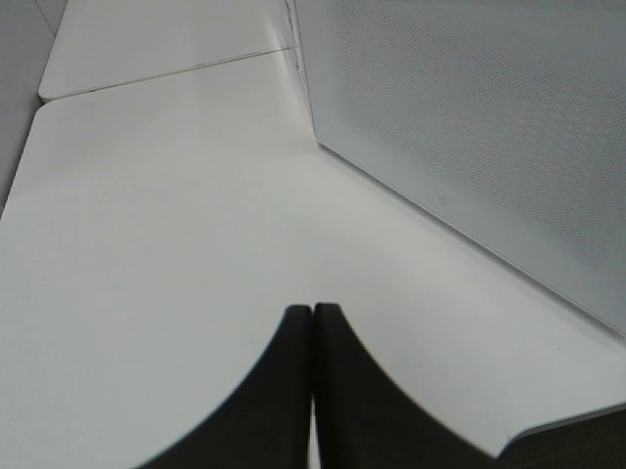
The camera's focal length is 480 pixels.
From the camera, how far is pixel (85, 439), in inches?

about 14.5 in

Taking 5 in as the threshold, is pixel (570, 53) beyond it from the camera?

yes

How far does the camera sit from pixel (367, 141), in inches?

about 18.5 in

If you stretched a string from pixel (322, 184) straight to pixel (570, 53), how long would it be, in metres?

about 0.292 m

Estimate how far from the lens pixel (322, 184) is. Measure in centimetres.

about 51.7 cm

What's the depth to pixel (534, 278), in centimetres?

about 39.9 cm

